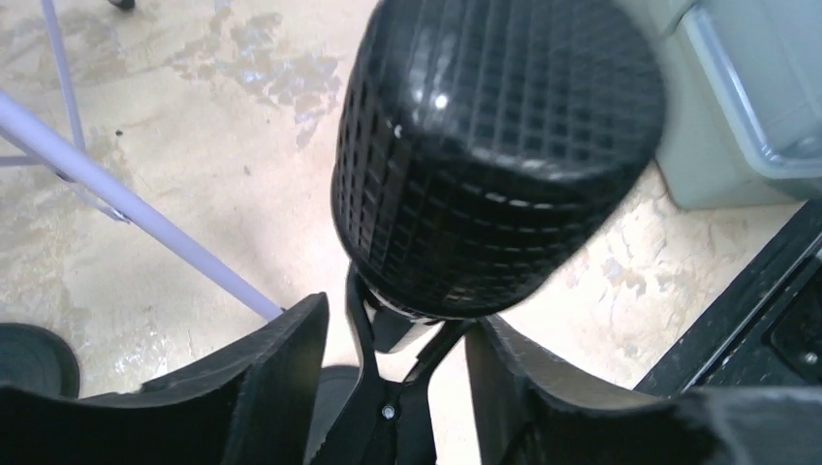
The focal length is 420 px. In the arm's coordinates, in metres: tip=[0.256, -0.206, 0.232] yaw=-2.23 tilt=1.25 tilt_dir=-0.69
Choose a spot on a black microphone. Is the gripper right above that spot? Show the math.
Black microphone: pixel (503, 118)
Spot straight below the gripper: (395, 303)
Error right in the image ≈ 0.007 m
Error up in the image ≈ 0.002 m
Image right, in the arm's axes = (cos(yaw), sin(yaw)) = (cos(-2.23), sin(-2.23)) = (-0.612, -0.790)
Image up, in the arm's axes = (-sin(yaw), cos(yaw)) = (0.790, -0.612)
Move = error right · image right + error up · image up = 0.007 · (-0.612, -0.790) + 0.002 · (0.790, -0.612) = (-0.003, -0.007) m
Goal = tip + move = (0.256, -0.206) + (-0.003, -0.007) = (0.253, -0.213) m
Distance to move = √((-0.003)² + (-0.007)²) = 0.008 m
Lined up (within 0.02 m)? 0.008 < 0.02, so yes
